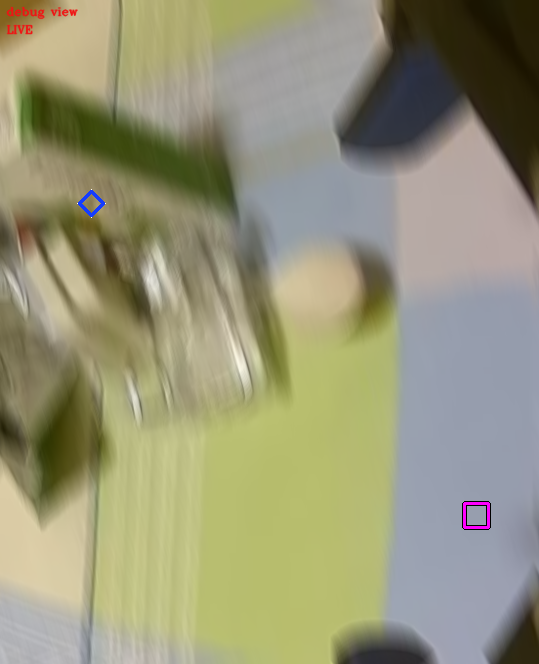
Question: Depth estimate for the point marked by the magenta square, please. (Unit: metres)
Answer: About 0.239 m.

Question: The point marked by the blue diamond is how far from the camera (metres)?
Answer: About 0.291 m.

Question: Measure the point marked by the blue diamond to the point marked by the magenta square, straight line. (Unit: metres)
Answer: About 0.192 m.

